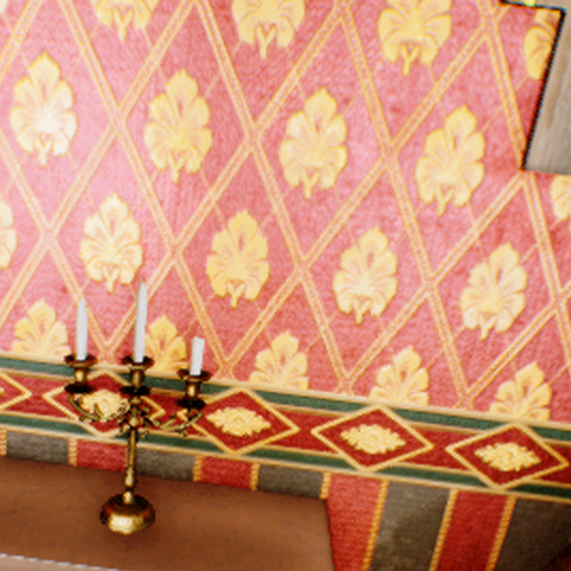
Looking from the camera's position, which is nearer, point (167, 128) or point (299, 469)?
point (167, 128)

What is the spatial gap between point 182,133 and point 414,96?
23.6 inches

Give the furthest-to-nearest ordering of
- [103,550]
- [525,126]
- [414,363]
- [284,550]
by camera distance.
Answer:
[414,363]
[525,126]
[284,550]
[103,550]

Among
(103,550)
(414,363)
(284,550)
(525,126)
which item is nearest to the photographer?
(103,550)

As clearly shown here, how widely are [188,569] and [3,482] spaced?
2.19ft

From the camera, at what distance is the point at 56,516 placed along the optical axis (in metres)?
1.76

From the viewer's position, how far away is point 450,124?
1.88 metres

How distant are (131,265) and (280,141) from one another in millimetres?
527

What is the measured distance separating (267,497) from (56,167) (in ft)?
3.73

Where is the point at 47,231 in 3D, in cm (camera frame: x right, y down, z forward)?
(-67, -14, 192)

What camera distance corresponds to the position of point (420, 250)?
1947 mm

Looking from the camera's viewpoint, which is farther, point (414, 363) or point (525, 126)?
point (414, 363)

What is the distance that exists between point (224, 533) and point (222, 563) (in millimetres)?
141

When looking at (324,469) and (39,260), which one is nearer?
(39,260)

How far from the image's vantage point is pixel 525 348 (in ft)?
6.59

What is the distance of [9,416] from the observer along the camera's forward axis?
2030 mm

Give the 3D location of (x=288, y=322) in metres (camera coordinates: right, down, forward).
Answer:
(0.00, 0.12, 1.98)

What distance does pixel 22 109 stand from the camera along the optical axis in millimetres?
1856

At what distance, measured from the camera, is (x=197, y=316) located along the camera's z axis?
6.48 feet

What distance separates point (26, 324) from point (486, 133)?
137 cm

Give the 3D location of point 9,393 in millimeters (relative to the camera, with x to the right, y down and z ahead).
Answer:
(-853, 335, 2015)

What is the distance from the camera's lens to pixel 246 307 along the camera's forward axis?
197cm

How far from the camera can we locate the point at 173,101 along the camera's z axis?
1.86 metres
